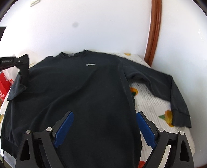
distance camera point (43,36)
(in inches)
Depth: 15.3 in.
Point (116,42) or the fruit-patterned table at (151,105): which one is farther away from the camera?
point (116,42)
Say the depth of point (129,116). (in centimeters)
Point (129,116) sits about 18.2 cm away.
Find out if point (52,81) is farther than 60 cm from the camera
no
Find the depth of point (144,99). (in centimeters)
Somewhere near 25.6 cm.
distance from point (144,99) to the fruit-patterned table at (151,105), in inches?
Around 1.3 in, point to point.
